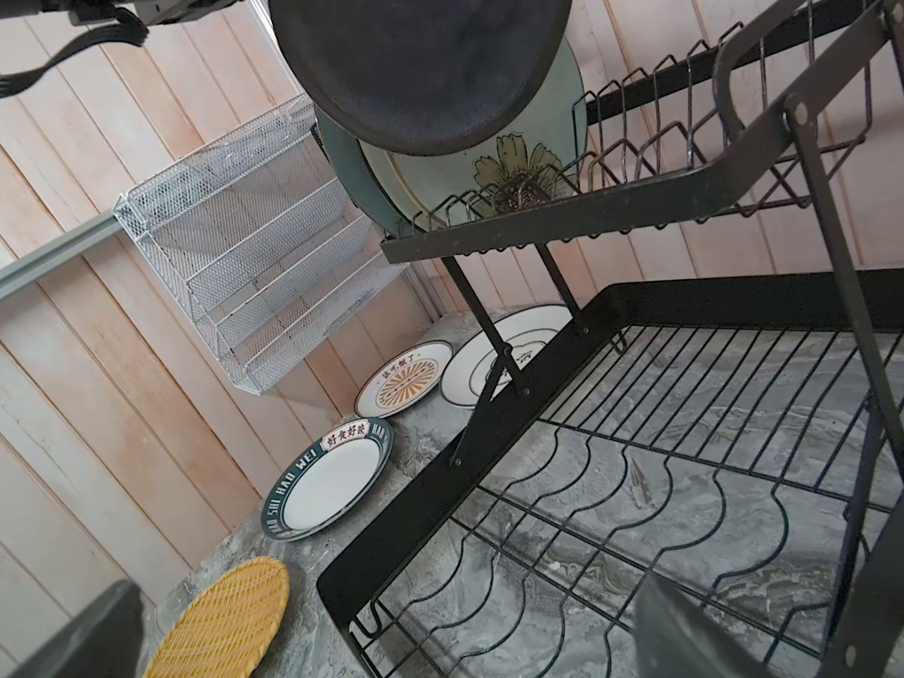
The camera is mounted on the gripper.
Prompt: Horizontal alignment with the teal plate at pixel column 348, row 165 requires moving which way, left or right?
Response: Left, no doubt.

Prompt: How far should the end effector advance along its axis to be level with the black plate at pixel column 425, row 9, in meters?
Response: 0.274 m in the pointing direction.

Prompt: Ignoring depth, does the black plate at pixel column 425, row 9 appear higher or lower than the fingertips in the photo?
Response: In the photo, the black plate at pixel column 425, row 9 appears higher than the fingertips.

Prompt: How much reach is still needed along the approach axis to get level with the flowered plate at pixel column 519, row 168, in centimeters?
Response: 34.1 cm along the approach axis.

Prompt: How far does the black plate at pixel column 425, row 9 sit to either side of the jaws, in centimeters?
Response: Approximately 2.8 cm to the right.

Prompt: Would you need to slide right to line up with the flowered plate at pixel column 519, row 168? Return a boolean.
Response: true

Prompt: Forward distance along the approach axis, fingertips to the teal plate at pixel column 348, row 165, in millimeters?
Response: 305 mm or so.

